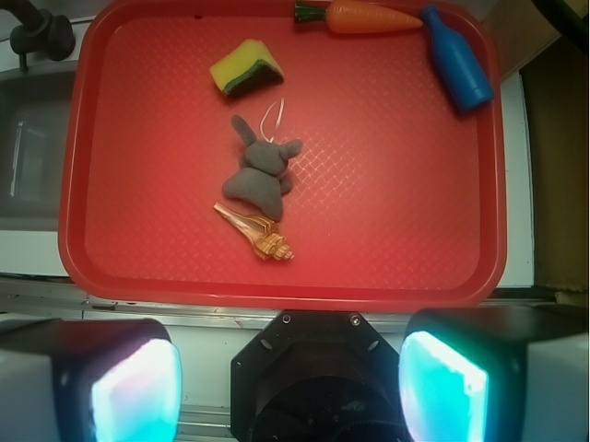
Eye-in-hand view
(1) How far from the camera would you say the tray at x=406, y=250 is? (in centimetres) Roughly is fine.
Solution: 28 cm
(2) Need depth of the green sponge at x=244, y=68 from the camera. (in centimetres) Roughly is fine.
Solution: 26 cm
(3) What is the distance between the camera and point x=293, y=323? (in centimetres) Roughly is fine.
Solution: 26 cm
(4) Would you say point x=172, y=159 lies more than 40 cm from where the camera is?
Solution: No
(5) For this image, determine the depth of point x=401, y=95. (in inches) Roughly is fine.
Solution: 11 in
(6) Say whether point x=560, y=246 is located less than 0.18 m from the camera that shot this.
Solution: No
